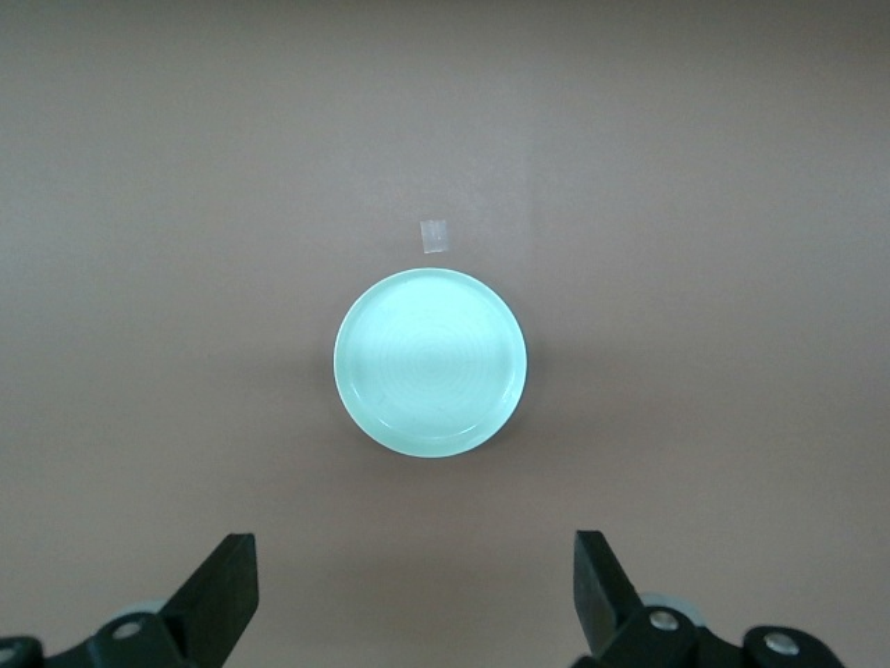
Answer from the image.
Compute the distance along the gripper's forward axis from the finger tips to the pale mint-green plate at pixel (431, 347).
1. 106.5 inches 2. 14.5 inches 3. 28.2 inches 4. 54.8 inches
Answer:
2.
